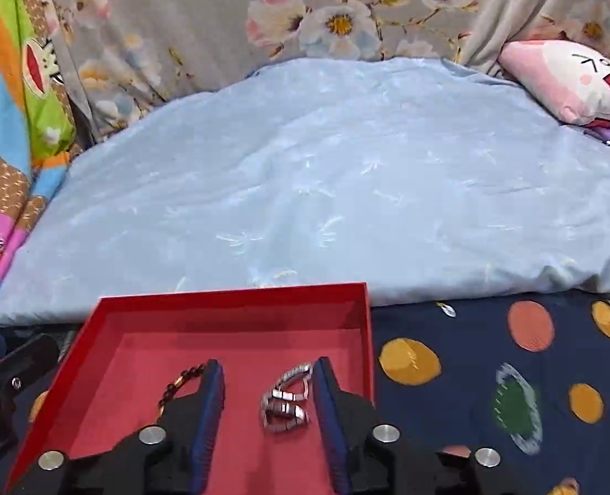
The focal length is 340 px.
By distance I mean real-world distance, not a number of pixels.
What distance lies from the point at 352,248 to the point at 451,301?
10.0 cm

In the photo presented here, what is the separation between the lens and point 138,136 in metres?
0.77

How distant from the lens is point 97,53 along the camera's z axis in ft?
2.59

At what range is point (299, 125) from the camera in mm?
594

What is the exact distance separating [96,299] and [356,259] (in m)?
0.26

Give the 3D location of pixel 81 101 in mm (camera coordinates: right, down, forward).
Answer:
(-642, -462, 797)

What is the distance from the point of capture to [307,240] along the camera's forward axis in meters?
0.32

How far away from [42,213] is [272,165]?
0.47 meters

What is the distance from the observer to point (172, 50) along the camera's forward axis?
2.733ft

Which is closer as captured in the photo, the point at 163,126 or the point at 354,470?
the point at 354,470

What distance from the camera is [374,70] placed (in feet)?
2.70

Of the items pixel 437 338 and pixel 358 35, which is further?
pixel 358 35

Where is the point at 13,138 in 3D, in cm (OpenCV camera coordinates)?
(-60.4, -25.9, 50.7)

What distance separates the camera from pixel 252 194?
1.350 feet

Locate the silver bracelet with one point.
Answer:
[288,404]

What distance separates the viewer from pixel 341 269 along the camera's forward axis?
28.6cm

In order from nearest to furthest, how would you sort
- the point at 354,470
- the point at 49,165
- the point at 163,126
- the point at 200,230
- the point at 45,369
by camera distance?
the point at 354,470 < the point at 45,369 < the point at 200,230 < the point at 49,165 < the point at 163,126

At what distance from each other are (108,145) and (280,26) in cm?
56.1
